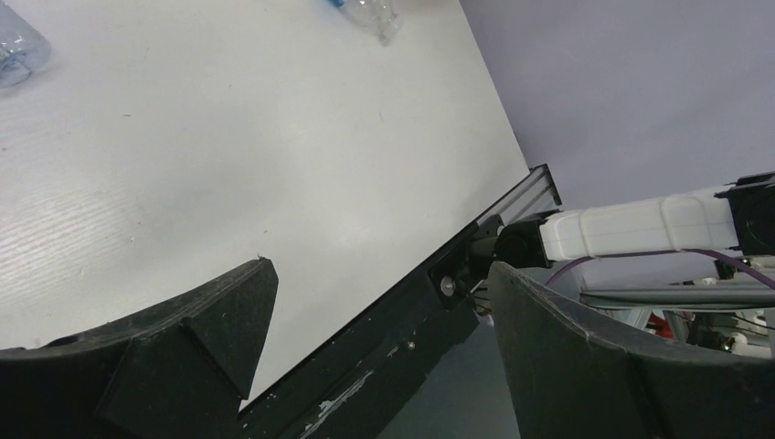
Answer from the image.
I need to center on the bottle @ <25, 48>. Shift left or right?
left
Along the approach vector, what's the offset from the TCP to the bottle @ <25, 48>? Report lengths in mm. A rough figure will do.
236 millimeters
